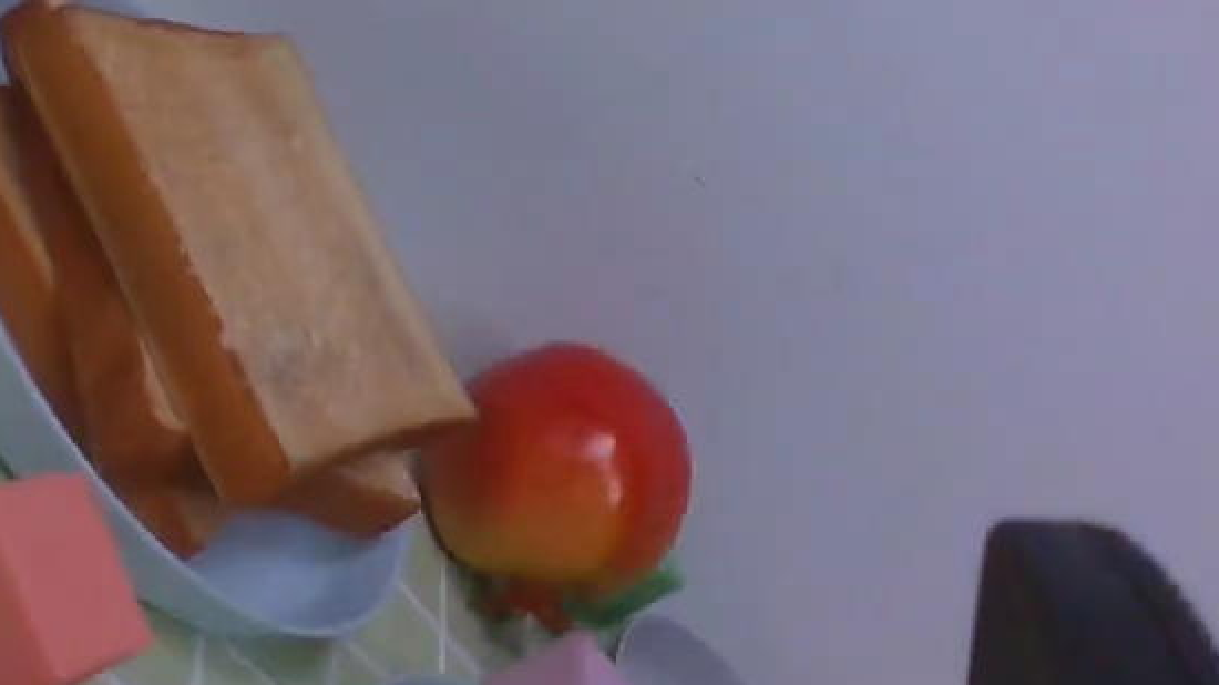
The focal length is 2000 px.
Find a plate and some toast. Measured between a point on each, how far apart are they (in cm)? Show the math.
Plate: at (284, 577), depth ~ 48.0 cm
Toast: at (236, 227), depth ~ 44.7 cm
Offset across the image ~ 8.5 cm
Depth offset = 48.0 - 44.7 = 3.3 cm
Total distance = sqrt(offset across the image**2 + depth offset**2) = sqrt(8.5**2 + 3.3**2) = 9.1 cm
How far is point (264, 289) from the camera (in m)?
0.441
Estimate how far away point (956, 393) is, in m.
0.665
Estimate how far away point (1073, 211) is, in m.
0.631
